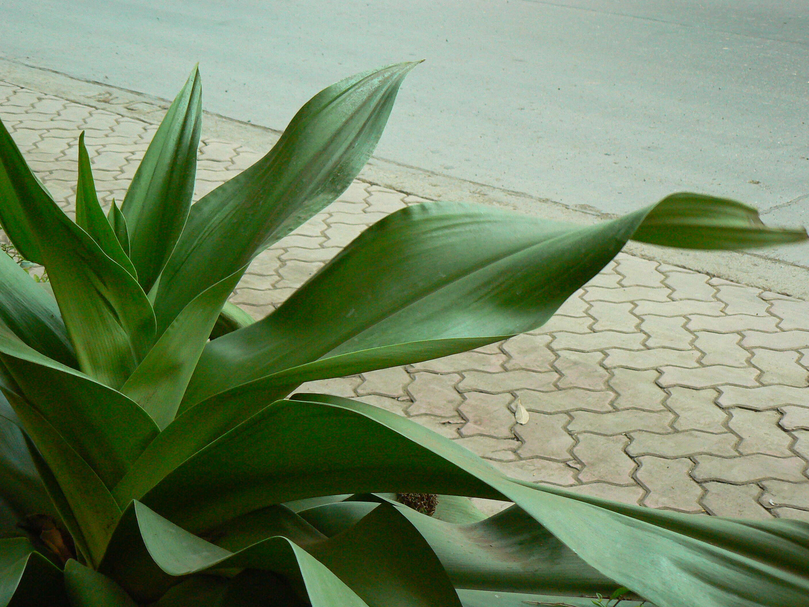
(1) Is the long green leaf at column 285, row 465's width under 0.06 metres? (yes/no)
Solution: no
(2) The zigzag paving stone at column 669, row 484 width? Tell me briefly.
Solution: Close to 0.12 metres.
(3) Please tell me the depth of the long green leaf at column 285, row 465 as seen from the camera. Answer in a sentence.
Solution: I'd estimate 1.45 metres.
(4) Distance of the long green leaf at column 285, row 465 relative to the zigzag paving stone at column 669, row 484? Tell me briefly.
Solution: About 1.30 metres, straight-line.
